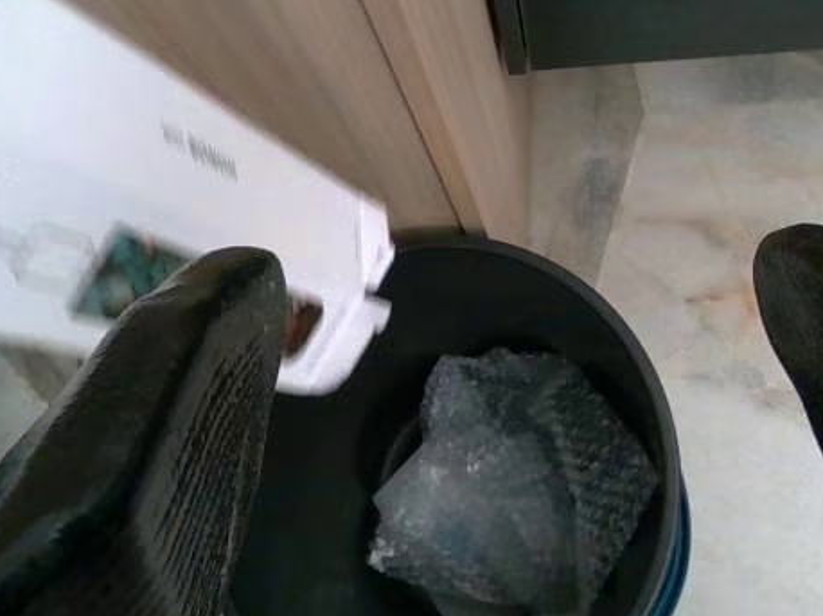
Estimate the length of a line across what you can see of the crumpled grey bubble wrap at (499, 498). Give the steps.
Actual size ≈ 18.2 cm
Edge pixels: (412, 452), (616, 559)
Size in the image = √((616 − 412)² + (559 − 452)²) = 230 px
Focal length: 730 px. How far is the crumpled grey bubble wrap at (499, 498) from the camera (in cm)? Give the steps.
Distance = focal length × actual size ÷ size in the image = 730 × 18.2 ÷ 230 = 57.8 cm
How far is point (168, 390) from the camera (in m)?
0.063
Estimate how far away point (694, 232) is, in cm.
76.2
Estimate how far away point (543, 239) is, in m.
0.796
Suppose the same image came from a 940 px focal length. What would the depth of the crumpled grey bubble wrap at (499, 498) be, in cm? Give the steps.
Distance = focal length × actual size ÷ size in the image = 940 × 18.2 ÷ 230 = 74.4 cm
